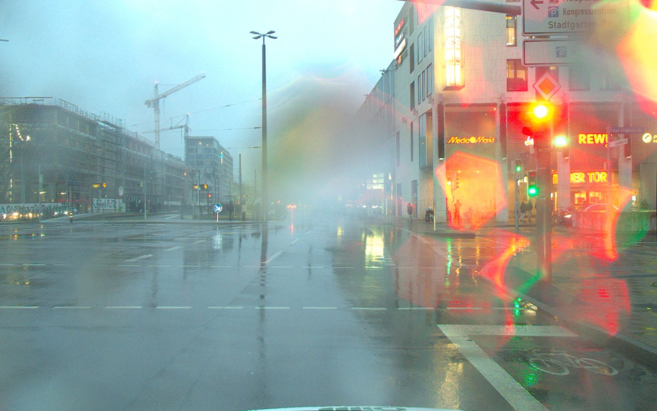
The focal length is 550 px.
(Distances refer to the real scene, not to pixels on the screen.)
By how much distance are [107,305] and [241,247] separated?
3176 centimetres

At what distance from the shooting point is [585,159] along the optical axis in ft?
159

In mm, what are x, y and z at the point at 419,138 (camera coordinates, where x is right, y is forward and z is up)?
(7868, 51158, 5578)

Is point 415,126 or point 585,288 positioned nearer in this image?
point 585,288

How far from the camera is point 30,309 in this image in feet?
25.3

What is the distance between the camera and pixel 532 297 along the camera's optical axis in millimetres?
9101

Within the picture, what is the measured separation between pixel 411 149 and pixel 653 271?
143ft

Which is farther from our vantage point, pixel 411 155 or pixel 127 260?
pixel 411 155

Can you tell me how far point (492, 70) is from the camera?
10.9 metres

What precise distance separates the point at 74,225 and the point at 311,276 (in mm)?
35364

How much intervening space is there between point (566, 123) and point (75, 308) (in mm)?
44380

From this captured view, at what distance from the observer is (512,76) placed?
10.8m

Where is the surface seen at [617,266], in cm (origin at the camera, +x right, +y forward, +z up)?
(632, 1232, -137)

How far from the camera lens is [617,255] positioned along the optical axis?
14.9 m

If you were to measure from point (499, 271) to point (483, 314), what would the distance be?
16.1ft

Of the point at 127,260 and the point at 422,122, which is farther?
the point at 422,122

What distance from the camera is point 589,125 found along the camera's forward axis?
48.7 metres

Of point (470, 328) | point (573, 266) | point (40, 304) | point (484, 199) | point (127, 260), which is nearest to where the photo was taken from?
point (470, 328)

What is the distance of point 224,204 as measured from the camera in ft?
129

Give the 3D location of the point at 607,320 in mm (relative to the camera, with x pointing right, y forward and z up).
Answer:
(3553, 7184, -1469)

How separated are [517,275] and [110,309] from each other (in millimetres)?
7800

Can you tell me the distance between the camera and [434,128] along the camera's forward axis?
45.8 meters

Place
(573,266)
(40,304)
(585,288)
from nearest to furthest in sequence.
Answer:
(40,304) < (585,288) < (573,266)
